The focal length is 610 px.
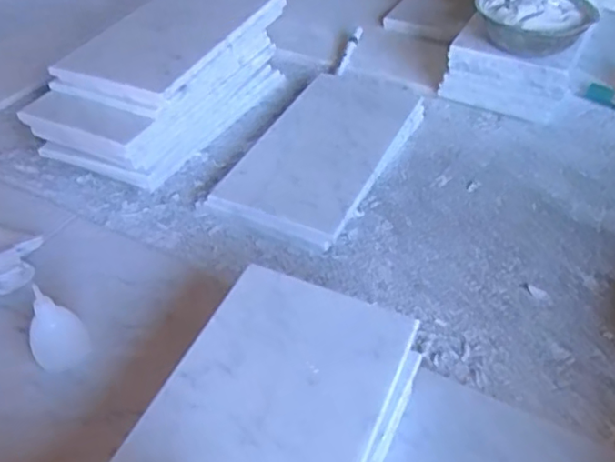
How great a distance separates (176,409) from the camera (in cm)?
42.8

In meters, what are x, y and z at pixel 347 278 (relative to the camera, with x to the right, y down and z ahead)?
(0.042, 0.049, 0.630)

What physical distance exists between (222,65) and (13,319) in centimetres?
38.9

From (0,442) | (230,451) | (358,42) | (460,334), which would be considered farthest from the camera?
(358,42)

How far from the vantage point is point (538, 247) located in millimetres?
665

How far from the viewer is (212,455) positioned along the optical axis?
40.2 centimetres

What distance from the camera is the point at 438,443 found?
0.488 meters

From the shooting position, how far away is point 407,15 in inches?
41.53

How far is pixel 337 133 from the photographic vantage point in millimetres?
759

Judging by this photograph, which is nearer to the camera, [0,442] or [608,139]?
[0,442]

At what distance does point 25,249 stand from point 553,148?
2.135 feet

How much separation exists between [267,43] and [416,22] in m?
0.325

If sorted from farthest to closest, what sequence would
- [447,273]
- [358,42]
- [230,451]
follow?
[358,42], [447,273], [230,451]

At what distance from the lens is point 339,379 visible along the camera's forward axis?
1.469 feet

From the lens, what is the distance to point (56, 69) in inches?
28.14

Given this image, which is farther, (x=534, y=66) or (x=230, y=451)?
(x=534, y=66)

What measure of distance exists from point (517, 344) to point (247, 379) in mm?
269

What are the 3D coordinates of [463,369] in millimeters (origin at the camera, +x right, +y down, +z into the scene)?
(140, 124, 546)

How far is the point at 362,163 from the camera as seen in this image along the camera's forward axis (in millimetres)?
713

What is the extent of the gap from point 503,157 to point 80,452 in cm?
59.1

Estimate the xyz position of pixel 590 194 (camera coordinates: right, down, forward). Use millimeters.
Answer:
(342, -44, 735)

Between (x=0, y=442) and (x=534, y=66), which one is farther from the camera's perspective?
(x=534, y=66)

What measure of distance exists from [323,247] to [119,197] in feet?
0.834
